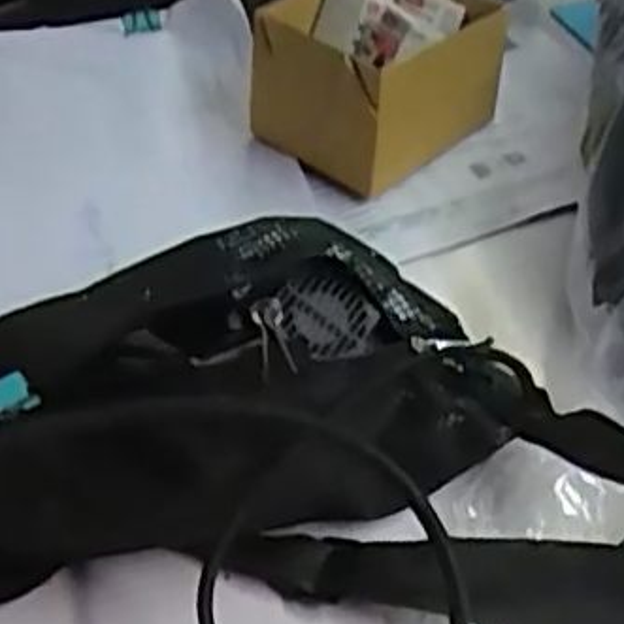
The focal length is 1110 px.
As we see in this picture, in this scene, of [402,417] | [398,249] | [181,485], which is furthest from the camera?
[398,249]

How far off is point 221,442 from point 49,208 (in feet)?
1.313

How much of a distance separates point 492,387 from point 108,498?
0.165 metres

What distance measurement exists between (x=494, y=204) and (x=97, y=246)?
0.290 m

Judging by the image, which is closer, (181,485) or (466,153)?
(181,485)

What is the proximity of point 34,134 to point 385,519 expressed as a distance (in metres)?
0.395

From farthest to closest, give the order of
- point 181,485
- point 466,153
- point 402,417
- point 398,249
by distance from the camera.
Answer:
point 466,153 → point 398,249 → point 402,417 → point 181,485

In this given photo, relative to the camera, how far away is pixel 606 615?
0.431 metres

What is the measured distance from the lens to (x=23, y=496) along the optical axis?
1.464 feet

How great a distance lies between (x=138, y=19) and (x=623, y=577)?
50.8 cm

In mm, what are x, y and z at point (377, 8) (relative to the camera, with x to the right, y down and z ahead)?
(40, -186, 672)

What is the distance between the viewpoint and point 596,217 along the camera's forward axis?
517 millimetres

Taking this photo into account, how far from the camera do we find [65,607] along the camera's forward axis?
46.0cm

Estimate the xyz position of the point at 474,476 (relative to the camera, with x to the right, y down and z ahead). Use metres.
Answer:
(0.071, 0.071, 0.488)

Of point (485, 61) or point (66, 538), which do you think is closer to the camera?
point (66, 538)

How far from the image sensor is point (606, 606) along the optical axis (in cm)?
43.2

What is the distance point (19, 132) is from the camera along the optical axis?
0.738 m

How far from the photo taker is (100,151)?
77.2cm

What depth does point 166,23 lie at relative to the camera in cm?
76.2

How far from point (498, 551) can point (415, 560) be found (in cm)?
3.4

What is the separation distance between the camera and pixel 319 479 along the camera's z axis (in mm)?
427

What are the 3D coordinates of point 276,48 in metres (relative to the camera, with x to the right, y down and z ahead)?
(-0.021, -0.151, 0.631)

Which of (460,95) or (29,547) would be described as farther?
(460,95)
